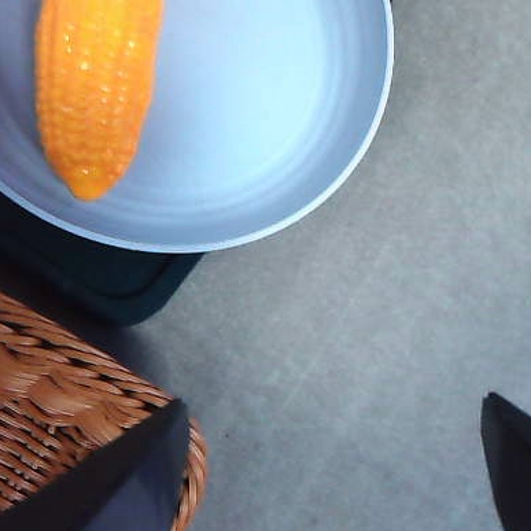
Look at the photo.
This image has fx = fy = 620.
> teleop check: sideways distance from claw to the corn, in millimetres?
It's 97 millimetres to the left.
> on the wrist cam picture how far up or down is the corn from where the fingers aim
I need it in millimetres.
Target offset 74 millimetres up.
> Distance from the jaw tips to the corn along the approach axis, in millimetres?
167 millimetres.
